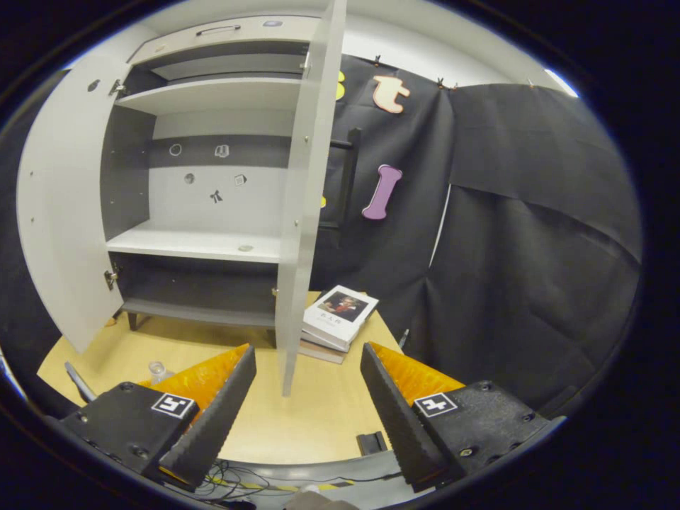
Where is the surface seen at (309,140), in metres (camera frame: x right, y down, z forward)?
(-0.026, -0.132, 0.201)

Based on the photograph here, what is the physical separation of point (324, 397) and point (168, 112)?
105.6 cm

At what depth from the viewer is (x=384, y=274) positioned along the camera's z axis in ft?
3.943

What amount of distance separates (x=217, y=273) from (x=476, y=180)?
3.932ft

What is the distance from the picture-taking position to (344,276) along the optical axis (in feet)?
3.806

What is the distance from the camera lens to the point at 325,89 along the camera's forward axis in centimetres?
15.8

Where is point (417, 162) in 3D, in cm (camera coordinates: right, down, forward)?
(40.0, -51.1, 99.1)

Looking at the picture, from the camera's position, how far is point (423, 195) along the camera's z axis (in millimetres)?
1058

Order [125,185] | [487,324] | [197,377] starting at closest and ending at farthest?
[197,377]
[125,185]
[487,324]

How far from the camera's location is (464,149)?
89.6 cm

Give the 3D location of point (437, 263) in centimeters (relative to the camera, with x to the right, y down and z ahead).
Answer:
(53.5, 5.1, 115.7)

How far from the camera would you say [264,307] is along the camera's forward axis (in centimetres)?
64.4

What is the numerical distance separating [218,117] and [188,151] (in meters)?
0.154

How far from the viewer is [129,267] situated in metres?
0.448

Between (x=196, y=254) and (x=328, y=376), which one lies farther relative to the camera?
(x=328, y=376)

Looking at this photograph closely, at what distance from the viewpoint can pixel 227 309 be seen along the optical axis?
592 mm

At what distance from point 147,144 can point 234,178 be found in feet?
1.090

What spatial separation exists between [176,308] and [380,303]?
105.3 centimetres

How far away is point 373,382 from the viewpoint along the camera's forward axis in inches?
4.49

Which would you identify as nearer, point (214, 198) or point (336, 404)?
point (336, 404)

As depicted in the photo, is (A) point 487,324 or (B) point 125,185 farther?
(A) point 487,324

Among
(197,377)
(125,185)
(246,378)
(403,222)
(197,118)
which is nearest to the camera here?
(197,377)

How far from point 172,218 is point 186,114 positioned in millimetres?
402
